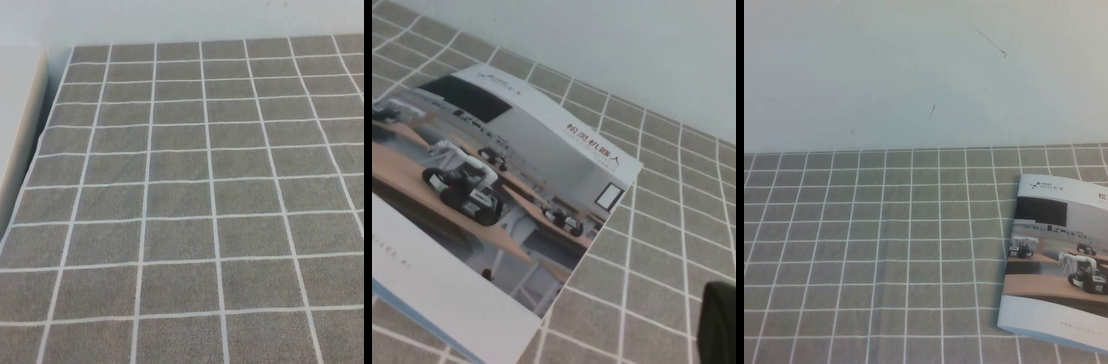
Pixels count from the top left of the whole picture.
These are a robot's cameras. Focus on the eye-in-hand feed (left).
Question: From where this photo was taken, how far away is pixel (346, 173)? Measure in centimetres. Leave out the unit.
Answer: 37.8

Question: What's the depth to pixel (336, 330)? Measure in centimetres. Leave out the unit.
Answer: 27.5

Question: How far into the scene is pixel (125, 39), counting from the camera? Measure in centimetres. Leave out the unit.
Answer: 58.0

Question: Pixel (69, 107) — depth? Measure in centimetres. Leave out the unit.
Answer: 48.6

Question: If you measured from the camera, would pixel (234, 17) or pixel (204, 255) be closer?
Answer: pixel (204, 255)

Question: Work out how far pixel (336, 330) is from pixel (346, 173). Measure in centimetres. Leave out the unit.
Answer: 14.2

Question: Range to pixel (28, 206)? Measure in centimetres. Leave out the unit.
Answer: 37.8

